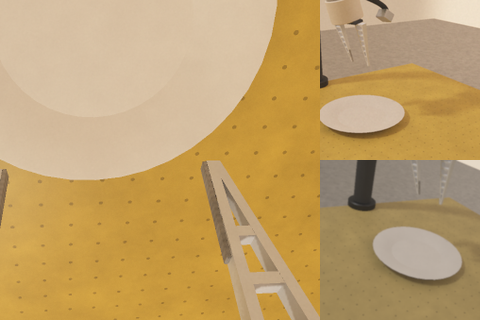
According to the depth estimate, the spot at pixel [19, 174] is 291 millimeters from the camera.
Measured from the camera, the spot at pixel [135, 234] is 360 millimeters away.
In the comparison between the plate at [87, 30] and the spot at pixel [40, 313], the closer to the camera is the plate at [87, 30].
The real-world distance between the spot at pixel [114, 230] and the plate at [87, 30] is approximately 186 millimeters.
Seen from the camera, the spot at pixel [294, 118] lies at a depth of 317 millimeters.
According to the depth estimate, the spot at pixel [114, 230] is 351 millimeters from the camera.
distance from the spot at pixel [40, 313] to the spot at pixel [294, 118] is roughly 312 millimeters
